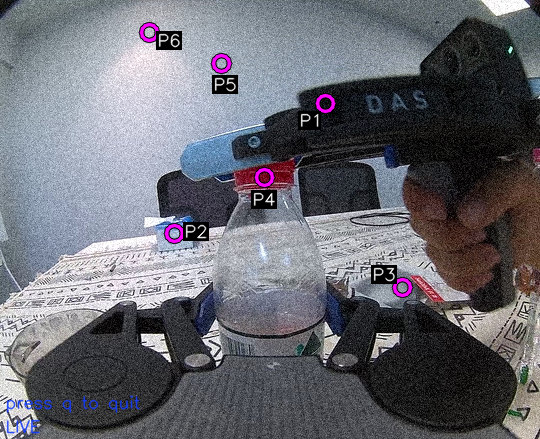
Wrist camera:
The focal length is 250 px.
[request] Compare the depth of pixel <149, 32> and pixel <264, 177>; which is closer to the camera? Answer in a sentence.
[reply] Pixel <264, 177> sits closer.
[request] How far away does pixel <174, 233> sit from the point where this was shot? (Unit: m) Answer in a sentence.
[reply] I'd estimate 0.601 metres.
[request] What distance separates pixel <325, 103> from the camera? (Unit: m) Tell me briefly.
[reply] Somewhere near 0.065 metres.
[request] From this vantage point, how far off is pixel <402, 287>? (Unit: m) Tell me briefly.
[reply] 0.292 metres or so.
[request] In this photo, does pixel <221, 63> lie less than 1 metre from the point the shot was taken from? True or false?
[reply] False
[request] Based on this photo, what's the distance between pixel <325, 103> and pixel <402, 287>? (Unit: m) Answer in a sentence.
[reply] It comes to 0.297 metres.
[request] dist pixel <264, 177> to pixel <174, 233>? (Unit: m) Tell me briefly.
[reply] Estimated: 0.554 metres.
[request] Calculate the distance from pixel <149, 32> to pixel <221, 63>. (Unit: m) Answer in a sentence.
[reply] It's about 0.667 metres.
